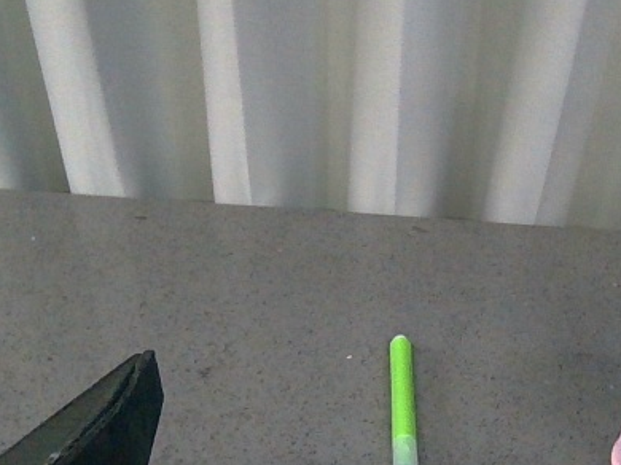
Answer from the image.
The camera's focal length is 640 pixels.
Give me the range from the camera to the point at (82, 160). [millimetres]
673
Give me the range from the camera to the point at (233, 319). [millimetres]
515
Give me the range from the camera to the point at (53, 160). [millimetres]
732
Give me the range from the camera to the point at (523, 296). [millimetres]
542
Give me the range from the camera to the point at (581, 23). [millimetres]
533
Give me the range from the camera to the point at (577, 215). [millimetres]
668
